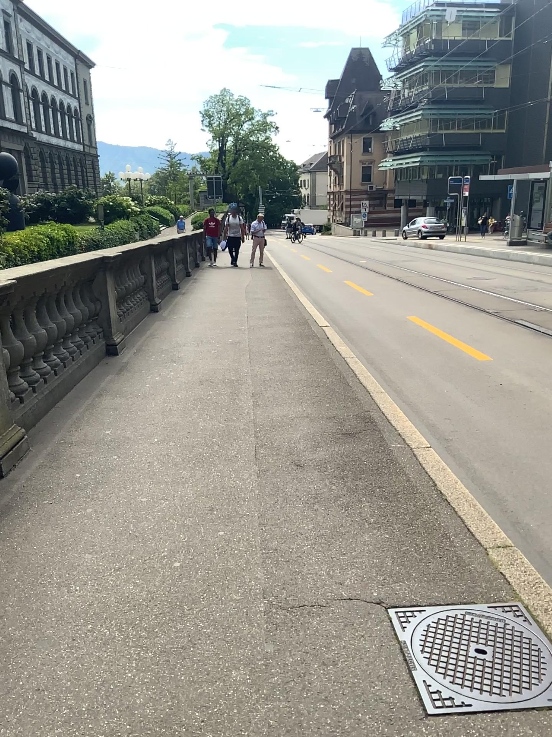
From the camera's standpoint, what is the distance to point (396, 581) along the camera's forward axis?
2480 mm

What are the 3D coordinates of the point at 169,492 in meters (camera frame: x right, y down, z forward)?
(-0.56, 0.70, 3.26)

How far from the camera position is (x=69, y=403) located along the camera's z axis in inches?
176

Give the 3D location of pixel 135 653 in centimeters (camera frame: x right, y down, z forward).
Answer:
(-47, 98, 206)

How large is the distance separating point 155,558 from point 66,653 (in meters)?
0.62

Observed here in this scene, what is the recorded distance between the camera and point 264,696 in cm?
189

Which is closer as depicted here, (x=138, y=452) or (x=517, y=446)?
(x=138, y=452)

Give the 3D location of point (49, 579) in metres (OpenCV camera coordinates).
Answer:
(-0.91, 0.88, 2.47)

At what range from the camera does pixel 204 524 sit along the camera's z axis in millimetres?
2930

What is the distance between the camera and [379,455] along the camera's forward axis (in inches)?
150

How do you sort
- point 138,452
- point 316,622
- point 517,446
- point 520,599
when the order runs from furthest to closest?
1. point 517,446
2. point 138,452
3. point 520,599
4. point 316,622

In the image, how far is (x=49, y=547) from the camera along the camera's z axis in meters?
2.71

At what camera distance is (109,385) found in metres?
4.91

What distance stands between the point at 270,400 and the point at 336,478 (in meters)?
1.43

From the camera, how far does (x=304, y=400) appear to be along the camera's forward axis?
484 centimetres

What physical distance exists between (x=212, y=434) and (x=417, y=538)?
5.56ft

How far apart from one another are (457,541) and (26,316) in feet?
10.4

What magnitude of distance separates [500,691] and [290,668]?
2.17 feet

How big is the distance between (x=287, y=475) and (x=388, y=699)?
171cm

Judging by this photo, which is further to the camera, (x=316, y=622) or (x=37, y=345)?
(x=37, y=345)

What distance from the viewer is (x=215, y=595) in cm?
238

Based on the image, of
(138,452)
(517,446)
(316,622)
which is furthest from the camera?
(517,446)
